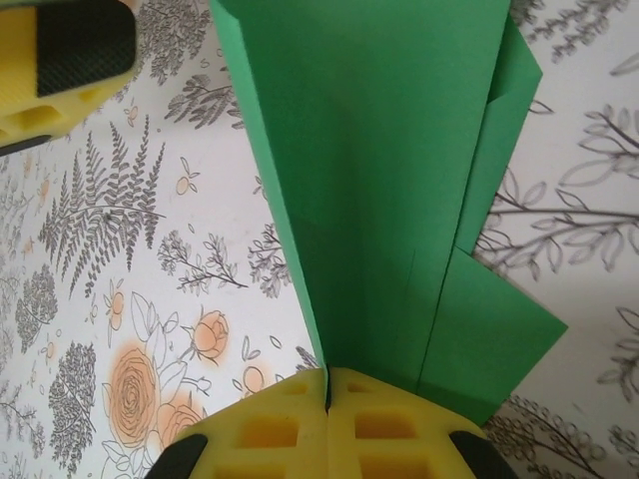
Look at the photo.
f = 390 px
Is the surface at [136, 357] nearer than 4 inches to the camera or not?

no

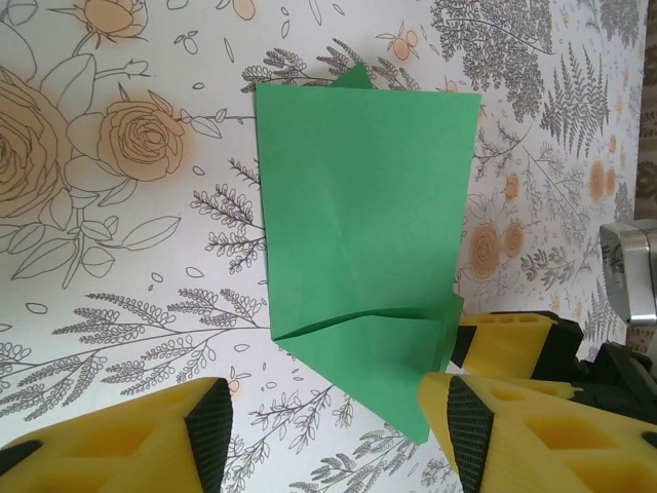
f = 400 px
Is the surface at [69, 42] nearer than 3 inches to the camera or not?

no

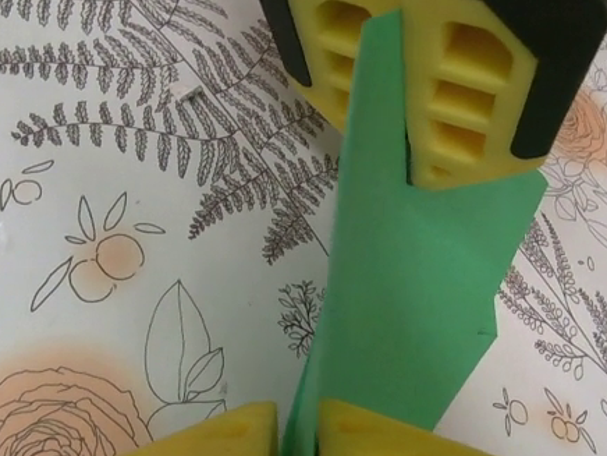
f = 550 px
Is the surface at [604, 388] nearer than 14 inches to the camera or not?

yes

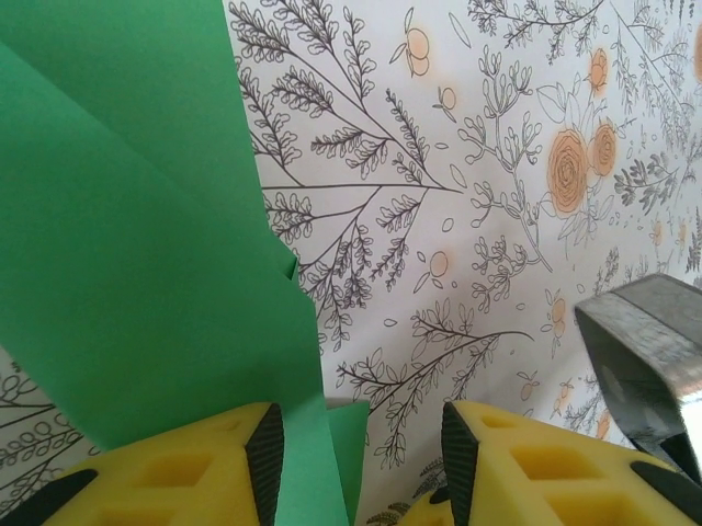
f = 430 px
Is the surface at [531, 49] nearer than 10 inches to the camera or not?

yes

